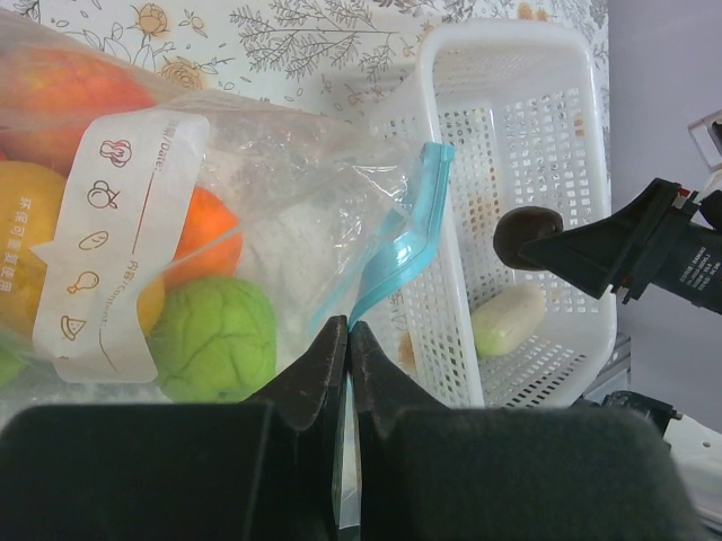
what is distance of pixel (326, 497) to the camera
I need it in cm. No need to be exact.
About 6 cm
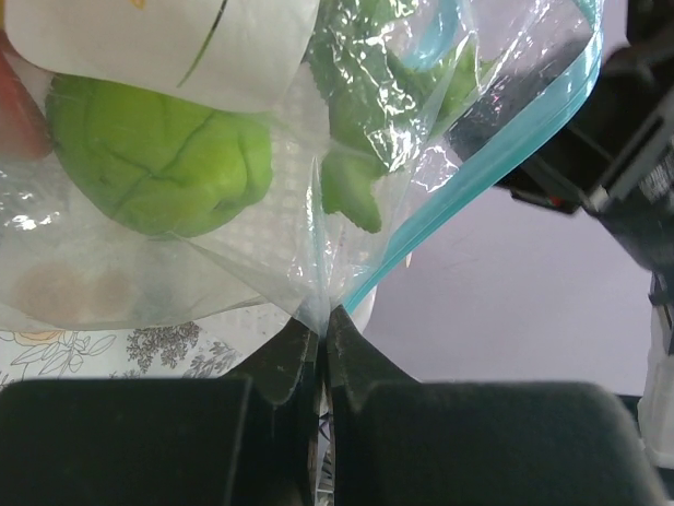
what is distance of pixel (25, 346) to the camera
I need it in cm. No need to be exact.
About 20 cm
